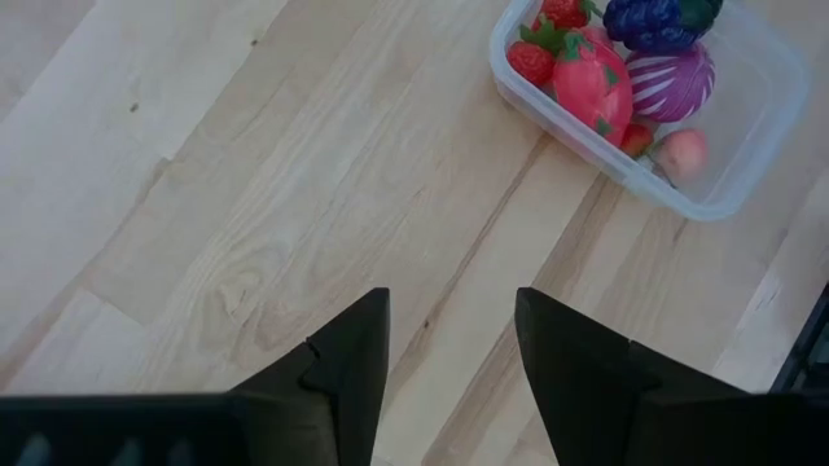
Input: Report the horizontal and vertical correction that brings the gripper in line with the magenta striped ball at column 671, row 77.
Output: right: 138 millimetres / up: 61 millimetres
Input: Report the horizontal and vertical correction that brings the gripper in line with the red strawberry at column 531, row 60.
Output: right: 57 millimetres / up: 70 millimetres
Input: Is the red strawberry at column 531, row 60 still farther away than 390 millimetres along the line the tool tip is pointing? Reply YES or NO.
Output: NO
